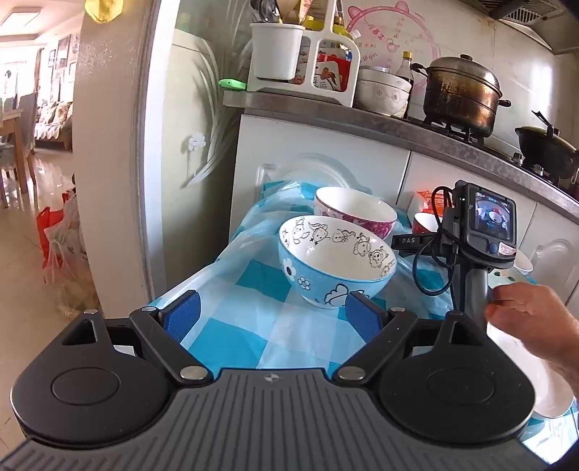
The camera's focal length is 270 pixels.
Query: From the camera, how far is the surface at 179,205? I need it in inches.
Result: 24.0 in
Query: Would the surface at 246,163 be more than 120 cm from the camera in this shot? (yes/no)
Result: no
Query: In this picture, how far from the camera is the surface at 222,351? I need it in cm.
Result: 19.0 cm
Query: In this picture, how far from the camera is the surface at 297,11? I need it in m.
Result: 0.398 m
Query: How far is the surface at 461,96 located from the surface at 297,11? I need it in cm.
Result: 48.2 cm
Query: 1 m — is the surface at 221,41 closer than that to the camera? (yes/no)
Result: yes
